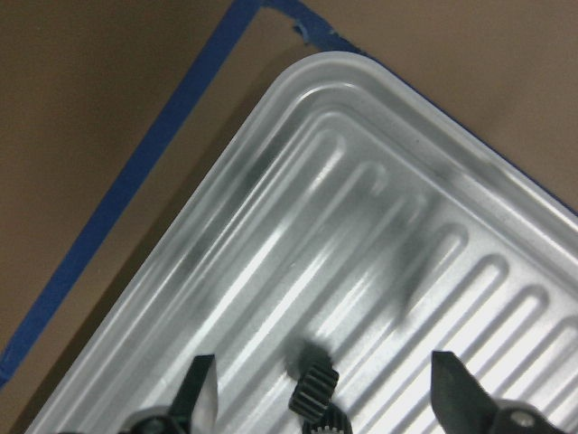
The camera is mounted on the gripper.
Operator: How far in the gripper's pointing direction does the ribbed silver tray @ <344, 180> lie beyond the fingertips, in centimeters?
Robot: approximately 1.1 cm
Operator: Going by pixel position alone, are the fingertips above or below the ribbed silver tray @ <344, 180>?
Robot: below
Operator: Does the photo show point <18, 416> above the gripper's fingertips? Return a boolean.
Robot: false
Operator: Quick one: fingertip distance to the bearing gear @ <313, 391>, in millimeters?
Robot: approximately 10 mm
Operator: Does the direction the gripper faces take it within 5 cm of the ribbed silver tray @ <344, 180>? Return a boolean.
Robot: false
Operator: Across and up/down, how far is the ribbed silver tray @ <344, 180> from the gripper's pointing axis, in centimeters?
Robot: right: 0.9 cm, up: 7.1 cm
